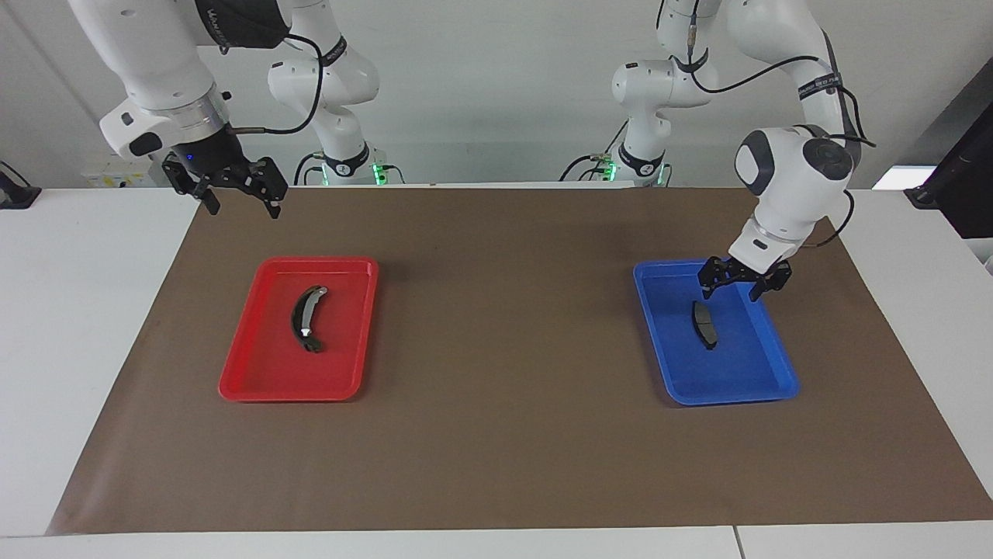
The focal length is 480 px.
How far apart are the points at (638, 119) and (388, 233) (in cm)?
68.4
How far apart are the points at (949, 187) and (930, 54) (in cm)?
76.3
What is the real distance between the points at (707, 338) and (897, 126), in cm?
167.5
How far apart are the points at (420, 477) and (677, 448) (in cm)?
46.6
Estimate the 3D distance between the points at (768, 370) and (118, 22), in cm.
111.6
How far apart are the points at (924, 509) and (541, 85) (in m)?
1.515
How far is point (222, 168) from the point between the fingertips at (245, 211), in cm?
12.3
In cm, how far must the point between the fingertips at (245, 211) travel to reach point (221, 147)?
15.0
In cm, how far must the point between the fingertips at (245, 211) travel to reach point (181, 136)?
18.7
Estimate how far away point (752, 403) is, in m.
0.908
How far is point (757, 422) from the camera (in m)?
0.895
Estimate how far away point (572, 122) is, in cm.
184.1
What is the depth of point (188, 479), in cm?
82.1
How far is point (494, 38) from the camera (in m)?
1.558
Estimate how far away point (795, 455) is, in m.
0.861
